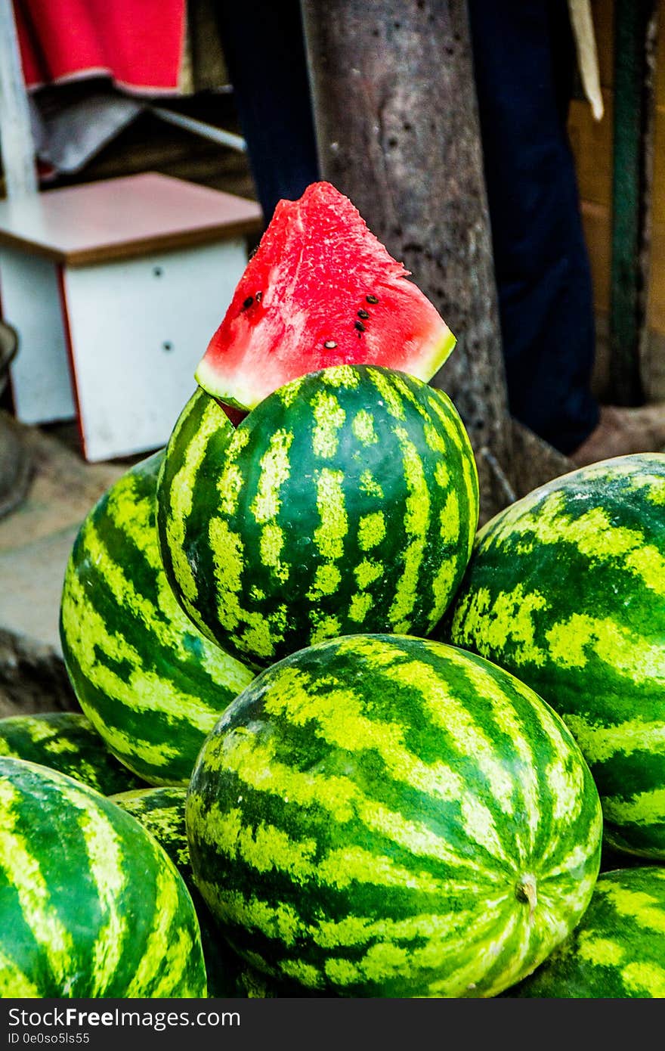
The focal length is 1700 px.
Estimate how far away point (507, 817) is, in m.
1.058
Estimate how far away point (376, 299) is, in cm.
129.3
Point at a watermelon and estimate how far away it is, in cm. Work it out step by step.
Location: (393, 821)
Endpoints: (188, 789), (598, 856)
Span in the image = sqrt((598 - 188)^2 + (856 - 789)^2) = 415 px
Real span: about 26.1 cm
Depth = focal length * real span / span in the image = 1700 * 26.1 / 415 = 106.9 cm
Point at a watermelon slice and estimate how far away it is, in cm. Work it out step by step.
Location: (320, 306)
Endpoints: (198, 367), (408, 274)
Span in the image = sqrt((408 - 198)^2 + (367 - 274)^2) = 230 px
Real span: about 17.2 cm
Depth = focal length * real span / span in the image = 1700 * 17.2 / 230 = 127.1 cm
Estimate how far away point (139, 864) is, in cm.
107.2
